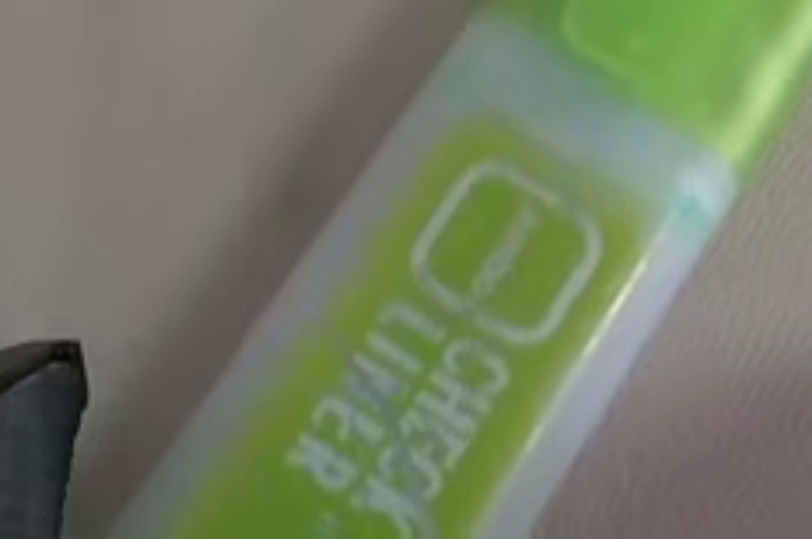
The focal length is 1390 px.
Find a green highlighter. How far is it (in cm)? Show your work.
Pixel: (435, 432)
Edge pixels: (254, 333), (542, 506)
Size in pixels = sqrt((542 - 254)^2 + (506 - 333)^2) = 336 px
Actual size ≈ 2.3 cm
Distance = focal length * actual size / size in pixels = 1390 * 2.3 / 336 = 9.5 cm
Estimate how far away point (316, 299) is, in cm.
9.7
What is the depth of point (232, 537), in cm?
9.2
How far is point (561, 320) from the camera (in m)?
0.097
